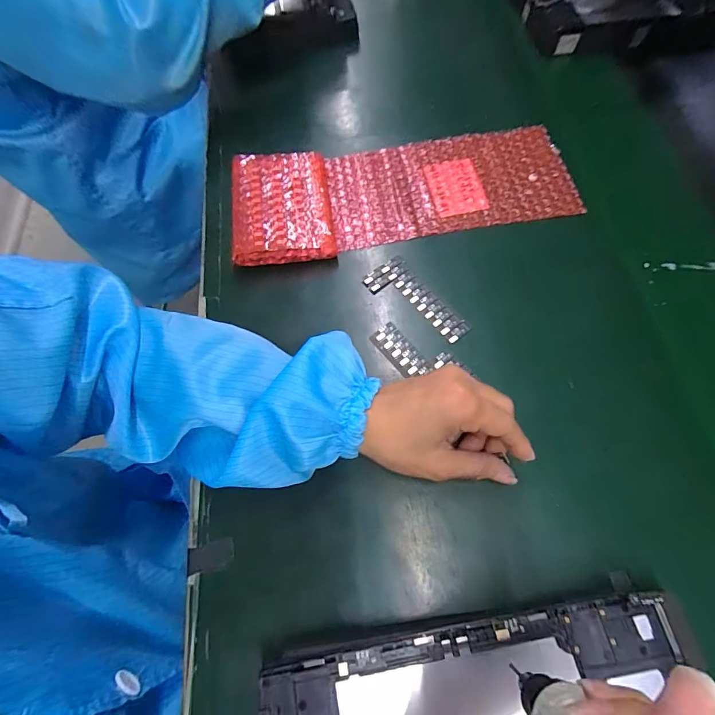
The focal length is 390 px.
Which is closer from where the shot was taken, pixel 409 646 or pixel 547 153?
pixel 409 646

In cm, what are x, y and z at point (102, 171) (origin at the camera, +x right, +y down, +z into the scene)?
(-36.3, -26.4, 55.5)

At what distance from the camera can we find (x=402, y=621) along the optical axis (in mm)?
254

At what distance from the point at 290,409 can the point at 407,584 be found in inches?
5.64

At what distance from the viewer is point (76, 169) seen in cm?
55.2

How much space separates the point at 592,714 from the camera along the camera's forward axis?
133mm

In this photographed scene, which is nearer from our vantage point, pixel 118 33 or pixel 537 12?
pixel 118 33

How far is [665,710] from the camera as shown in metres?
0.112

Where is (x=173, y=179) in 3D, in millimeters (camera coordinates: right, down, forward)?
(-285, -276, 606)

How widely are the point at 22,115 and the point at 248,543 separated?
59.0 centimetres

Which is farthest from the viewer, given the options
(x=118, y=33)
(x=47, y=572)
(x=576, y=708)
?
(x=118, y=33)

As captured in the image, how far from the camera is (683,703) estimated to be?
110 mm

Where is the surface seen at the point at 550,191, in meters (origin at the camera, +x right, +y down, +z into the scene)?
(0.192, -0.165, 0.388)

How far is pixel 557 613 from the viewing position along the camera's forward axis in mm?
233

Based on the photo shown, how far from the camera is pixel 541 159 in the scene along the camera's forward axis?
405 mm

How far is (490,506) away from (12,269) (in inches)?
14.31

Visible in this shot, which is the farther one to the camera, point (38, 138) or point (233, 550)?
point (38, 138)

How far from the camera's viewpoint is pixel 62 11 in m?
0.345

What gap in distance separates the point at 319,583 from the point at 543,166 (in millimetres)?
435

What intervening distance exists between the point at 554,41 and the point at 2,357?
656 millimetres

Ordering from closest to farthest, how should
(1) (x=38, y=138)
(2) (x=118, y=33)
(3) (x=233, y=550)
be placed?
(3) (x=233, y=550) < (2) (x=118, y=33) < (1) (x=38, y=138)

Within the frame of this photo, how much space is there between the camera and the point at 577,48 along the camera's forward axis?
491mm

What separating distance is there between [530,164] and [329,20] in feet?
1.093
